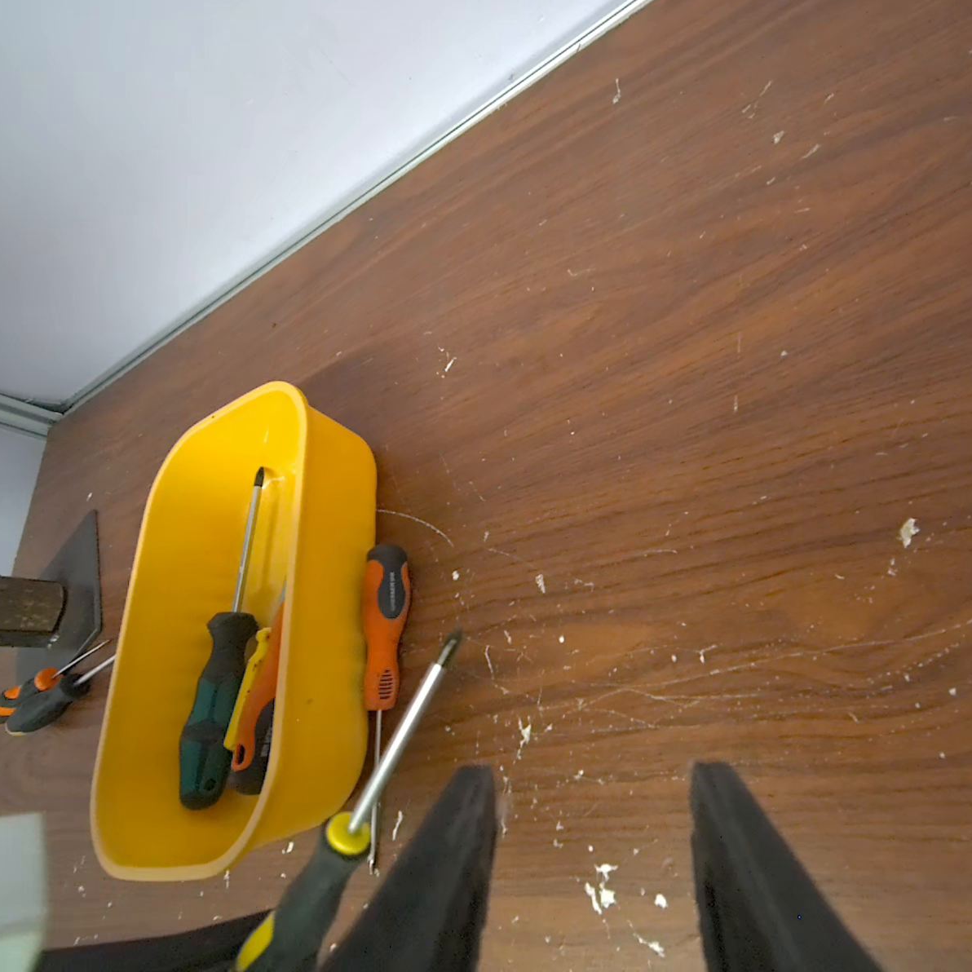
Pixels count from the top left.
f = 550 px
fingers to the orange-collared screwdriver seen at (388, 589) forward along the gripper's pointing direction (inches) ... 7.5
lateral move to align with the orange-collared screwdriver seen at (388, 589) (inches; count right as positive) ... -4.1
the dark-handled screwdriver seen at (203, 756) distance from fingertips (inches) ... 13.6
